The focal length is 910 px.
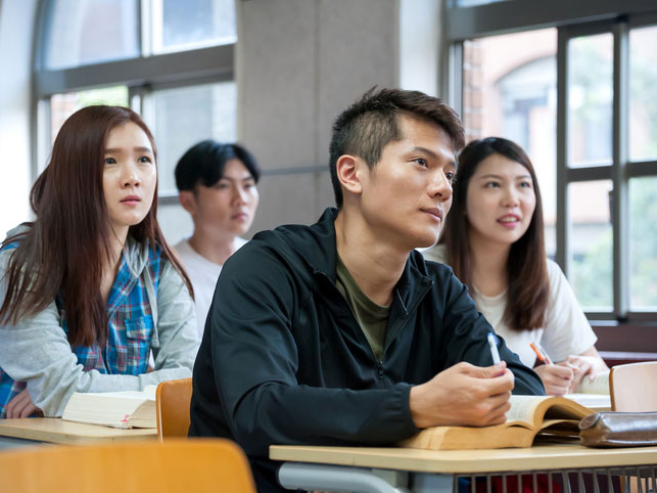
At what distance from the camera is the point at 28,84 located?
7.48 m

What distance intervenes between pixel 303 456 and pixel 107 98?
19.8 ft

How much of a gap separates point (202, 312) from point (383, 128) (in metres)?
2.26

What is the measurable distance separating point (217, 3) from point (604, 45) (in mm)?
2823

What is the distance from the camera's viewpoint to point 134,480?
92cm

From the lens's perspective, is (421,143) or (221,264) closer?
(421,143)

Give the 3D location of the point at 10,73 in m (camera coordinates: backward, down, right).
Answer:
(-7.31, -1.39, -2.54)

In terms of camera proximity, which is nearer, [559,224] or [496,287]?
[496,287]

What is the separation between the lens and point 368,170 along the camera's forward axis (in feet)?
6.73

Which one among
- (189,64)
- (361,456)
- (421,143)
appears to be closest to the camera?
(361,456)

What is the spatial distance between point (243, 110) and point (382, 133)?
3.96 metres

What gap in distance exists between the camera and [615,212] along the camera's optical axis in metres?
4.76

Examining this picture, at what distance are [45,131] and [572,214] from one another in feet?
15.0

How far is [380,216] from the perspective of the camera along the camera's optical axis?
6.59 ft

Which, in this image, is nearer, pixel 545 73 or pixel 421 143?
pixel 421 143

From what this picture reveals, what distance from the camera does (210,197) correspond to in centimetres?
456

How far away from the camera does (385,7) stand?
5257mm

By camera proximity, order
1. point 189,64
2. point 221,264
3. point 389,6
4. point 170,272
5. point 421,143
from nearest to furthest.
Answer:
1. point 421,143
2. point 170,272
3. point 221,264
4. point 389,6
5. point 189,64

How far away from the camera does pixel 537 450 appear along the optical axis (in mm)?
1467

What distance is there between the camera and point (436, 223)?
1.98m

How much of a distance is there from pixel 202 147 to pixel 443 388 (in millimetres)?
3360

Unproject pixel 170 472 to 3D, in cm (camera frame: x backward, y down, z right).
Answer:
(-94, 23, -16)

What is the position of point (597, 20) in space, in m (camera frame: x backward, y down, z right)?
(-4.87, -1.20, 1.43)
